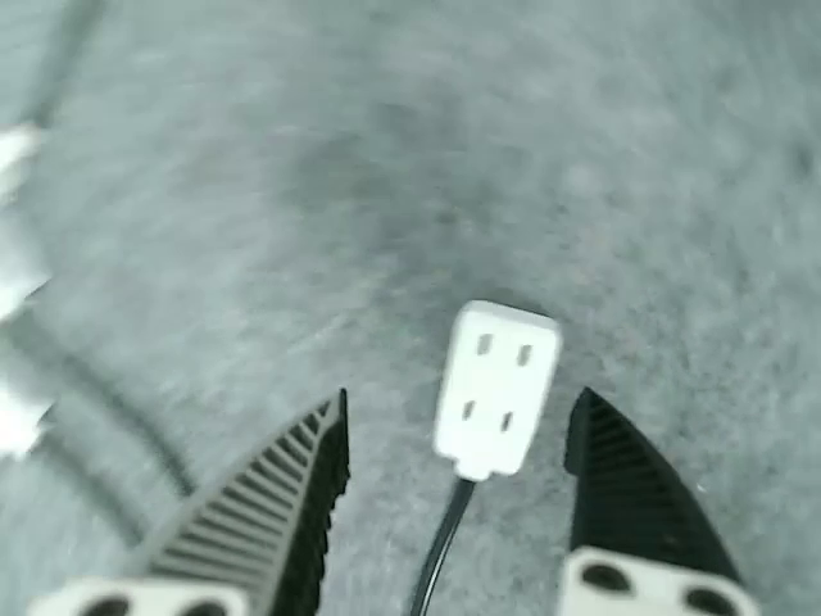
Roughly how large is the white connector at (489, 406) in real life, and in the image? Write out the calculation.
Actual span ≈ 5.0 cm
Edges: (471, 479), (514, 309)
Span in the image = √((514 − 471)² + (479 − 309)²) = 175 px
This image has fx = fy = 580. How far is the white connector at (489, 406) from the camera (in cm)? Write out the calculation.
Distance = focal length × actual span ÷ span in the image = 580 × 5.0 ÷ 175 = 16.6 cm
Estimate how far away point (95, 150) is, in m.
0.173
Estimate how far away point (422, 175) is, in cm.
16.3
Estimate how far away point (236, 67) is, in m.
0.160
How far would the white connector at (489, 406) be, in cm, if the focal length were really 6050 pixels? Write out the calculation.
Distance = focal length × actual span ÷ span in the image = 6050 × 5.0 ÷ 175 = 172.9 cm
